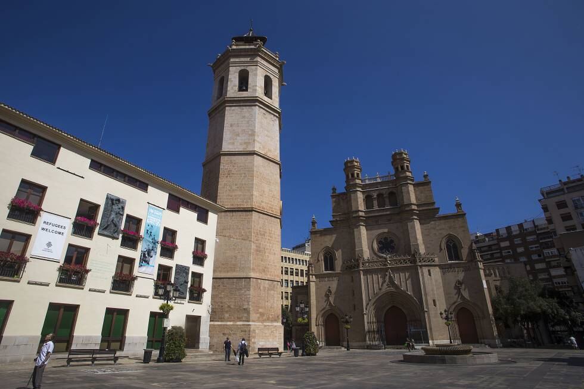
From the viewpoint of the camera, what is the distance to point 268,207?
23.9m

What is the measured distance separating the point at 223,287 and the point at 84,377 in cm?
1190

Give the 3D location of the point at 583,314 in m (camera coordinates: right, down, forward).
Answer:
(31.31, 12.95, 34.47)

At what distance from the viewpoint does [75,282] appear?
14391 millimetres

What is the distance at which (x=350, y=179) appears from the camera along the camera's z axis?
41.8m

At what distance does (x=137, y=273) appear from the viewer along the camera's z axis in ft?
55.9

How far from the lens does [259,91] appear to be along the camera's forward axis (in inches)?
1053

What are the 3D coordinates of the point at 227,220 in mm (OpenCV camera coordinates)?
(-4569, 1811, 22641)

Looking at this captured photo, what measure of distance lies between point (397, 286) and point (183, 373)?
89.6 feet

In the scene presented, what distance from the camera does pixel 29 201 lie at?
44.9ft

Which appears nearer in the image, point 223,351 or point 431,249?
point 223,351

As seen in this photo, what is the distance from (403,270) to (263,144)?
2050 cm

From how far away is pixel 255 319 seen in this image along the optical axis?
20.2 meters

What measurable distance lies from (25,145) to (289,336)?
162ft

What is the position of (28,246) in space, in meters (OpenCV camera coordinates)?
(-10.93, 2.15, 13.28)

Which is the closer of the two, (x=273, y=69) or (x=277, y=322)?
(x=277, y=322)

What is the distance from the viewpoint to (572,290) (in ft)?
162

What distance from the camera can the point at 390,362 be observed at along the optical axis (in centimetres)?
1623

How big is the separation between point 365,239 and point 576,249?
2167 centimetres

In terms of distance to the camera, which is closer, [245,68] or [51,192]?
[51,192]

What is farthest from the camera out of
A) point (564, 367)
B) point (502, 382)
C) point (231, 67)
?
point (231, 67)

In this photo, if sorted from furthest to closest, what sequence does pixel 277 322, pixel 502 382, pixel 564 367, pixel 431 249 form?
pixel 431 249 > pixel 277 322 > pixel 564 367 > pixel 502 382

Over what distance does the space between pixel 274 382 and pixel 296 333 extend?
99.6 ft
